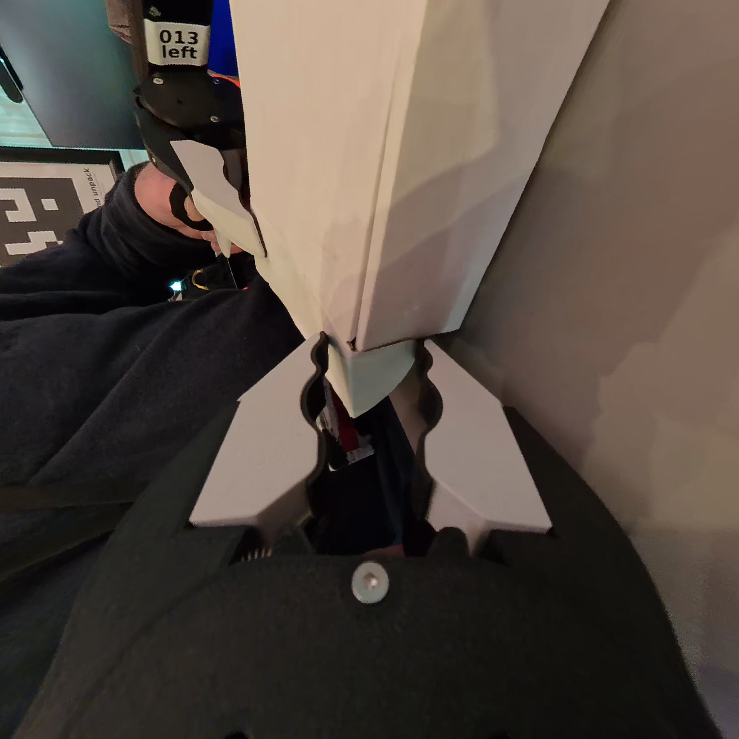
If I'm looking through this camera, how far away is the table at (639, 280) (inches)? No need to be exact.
About 3 inches.

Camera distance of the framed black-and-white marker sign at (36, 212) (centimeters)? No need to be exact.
About 60 centimeters.

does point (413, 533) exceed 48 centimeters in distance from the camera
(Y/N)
N.

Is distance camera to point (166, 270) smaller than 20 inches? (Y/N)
Y.

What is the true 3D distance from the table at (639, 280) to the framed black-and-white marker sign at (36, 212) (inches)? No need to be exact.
About 36 inches.

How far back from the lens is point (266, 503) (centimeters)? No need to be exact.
About 7 centimeters.

